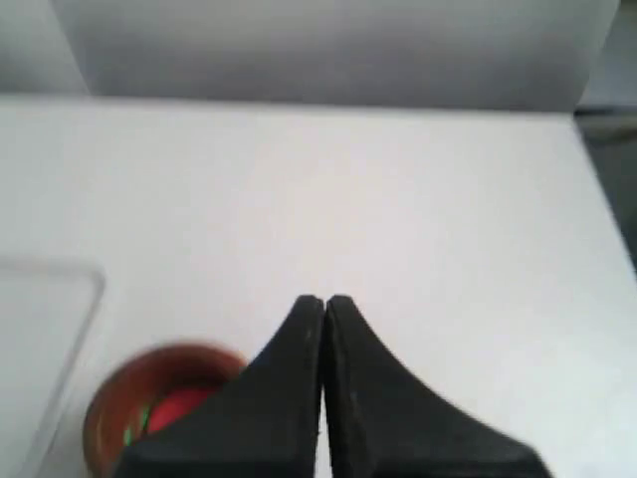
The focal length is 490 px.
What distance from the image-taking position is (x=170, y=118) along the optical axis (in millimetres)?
617

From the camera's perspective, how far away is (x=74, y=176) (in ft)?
1.791

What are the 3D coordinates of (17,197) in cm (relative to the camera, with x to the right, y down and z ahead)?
(-31.7, -2.4, 52.3)

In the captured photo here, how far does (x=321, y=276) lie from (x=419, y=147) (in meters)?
0.223

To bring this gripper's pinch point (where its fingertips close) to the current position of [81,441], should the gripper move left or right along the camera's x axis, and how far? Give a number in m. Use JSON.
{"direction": "left", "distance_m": 0.172}

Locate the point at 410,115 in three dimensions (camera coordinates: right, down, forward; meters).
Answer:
(0.119, -0.134, 0.627)

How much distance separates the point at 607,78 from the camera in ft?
3.346

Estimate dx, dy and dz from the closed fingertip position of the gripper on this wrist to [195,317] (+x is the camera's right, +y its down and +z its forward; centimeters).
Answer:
(-10.8, 5.1, 30.8)

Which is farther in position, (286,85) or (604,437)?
(286,85)

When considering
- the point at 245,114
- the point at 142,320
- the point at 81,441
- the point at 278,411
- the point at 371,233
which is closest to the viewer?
the point at 278,411

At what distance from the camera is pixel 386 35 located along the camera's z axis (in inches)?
25.33

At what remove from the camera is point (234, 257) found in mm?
472

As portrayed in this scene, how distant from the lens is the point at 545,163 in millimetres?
569

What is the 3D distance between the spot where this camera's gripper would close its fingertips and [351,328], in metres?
0.026

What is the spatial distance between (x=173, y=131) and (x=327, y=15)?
0.241m

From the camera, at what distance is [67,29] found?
625mm

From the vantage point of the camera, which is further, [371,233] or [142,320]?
[371,233]

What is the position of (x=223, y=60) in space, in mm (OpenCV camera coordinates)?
(-127, -216, 667)

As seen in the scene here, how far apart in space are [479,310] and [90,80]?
0.589m

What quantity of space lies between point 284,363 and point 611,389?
40.4cm

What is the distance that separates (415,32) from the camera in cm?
64.1

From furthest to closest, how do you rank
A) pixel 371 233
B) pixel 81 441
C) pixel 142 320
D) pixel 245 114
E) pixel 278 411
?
pixel 245 114, pixel 371 233, pixel 142 320, pixel 81 441, pixel 278 411

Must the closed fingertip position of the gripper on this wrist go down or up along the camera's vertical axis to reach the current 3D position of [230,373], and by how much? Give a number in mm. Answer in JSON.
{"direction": "down", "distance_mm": 57}

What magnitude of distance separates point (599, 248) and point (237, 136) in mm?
411

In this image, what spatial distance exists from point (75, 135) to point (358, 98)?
38.2 cm

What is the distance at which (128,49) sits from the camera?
65.0 cm

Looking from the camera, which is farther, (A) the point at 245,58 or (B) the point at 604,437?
(A) the point at 245,58
